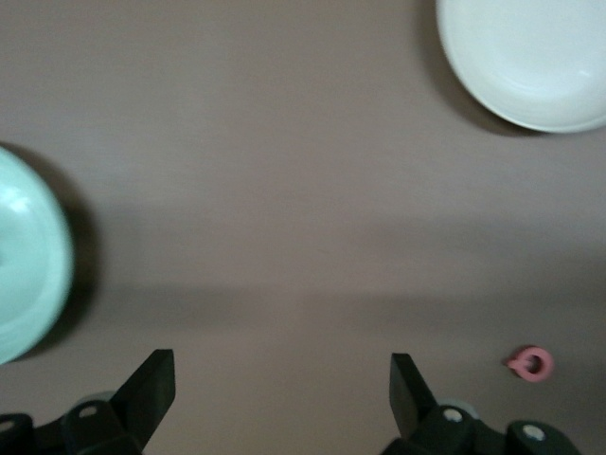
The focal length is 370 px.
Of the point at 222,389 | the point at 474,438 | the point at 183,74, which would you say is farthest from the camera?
the point at 222,389

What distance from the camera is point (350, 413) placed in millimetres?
343

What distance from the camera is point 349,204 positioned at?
32.8 centimetres

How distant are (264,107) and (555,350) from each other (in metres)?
0.351

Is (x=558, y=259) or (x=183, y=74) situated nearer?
(x=183, y=74)

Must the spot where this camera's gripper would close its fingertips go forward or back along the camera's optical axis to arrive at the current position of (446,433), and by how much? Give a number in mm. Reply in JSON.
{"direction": "back", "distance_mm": 68}

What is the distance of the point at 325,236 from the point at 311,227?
0.015 metres

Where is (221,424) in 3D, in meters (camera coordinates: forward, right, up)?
(0.339, -0.079, -0.179)

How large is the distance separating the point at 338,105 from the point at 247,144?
0.087 m

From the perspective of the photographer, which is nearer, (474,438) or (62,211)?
(474,438)

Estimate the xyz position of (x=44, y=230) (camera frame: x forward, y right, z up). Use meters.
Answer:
(0.311, -0.223, 0.001)

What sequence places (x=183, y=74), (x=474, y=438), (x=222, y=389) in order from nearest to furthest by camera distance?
(x=474, y=438)
(x=183, y=74)
(x=222, y=389)

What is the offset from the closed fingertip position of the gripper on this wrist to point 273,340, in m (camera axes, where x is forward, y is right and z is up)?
(0.171, -0.020, -0.037)

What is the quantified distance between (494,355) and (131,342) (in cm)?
33.7

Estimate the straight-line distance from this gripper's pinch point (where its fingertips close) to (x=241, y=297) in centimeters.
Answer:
17.3

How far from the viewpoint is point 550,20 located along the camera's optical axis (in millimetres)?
314

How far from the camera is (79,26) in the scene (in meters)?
0.311

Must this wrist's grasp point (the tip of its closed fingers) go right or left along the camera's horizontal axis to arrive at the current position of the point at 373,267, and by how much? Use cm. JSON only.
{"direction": "right", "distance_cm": 7.1}

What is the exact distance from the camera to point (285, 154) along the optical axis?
1.061 ft

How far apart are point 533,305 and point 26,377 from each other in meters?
0.470

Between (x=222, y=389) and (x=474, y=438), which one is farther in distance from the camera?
(x=222, y=389)

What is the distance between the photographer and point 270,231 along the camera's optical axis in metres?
0.328

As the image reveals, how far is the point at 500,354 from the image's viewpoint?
13.49 inches

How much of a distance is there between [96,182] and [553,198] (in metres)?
0.412

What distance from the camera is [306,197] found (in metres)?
0.327

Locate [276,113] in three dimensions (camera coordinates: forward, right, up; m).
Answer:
(0.321, -0.026, 0.103)

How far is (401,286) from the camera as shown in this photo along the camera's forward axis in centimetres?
33.5
